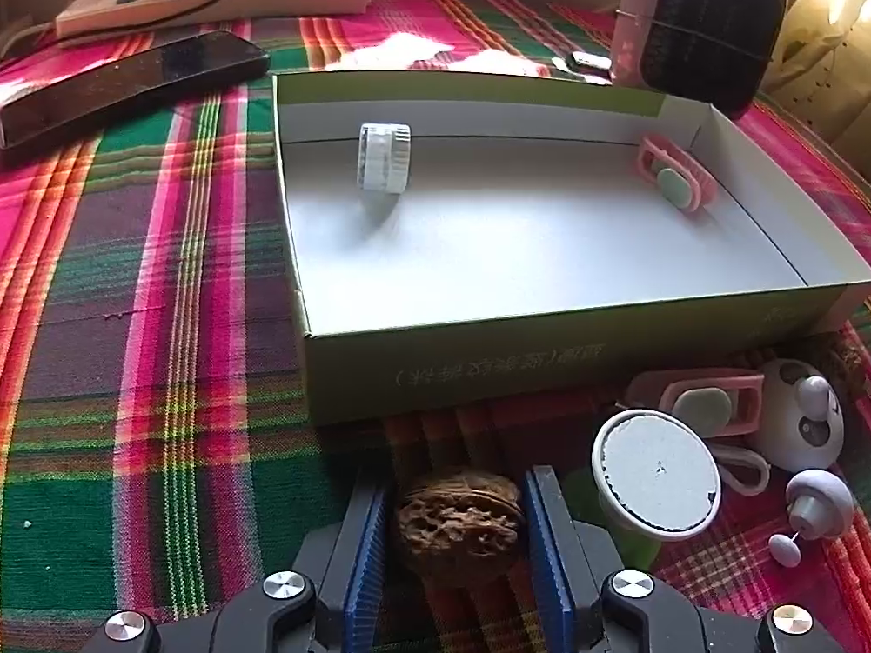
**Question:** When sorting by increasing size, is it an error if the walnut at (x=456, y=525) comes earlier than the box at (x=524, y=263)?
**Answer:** no

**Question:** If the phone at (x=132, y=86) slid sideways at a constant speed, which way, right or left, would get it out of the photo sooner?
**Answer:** left

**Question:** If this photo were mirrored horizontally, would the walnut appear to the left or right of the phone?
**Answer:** left

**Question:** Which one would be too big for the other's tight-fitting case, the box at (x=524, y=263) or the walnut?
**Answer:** the box

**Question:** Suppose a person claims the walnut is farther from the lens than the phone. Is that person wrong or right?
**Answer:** wrong

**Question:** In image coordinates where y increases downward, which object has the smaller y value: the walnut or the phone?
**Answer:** the phone

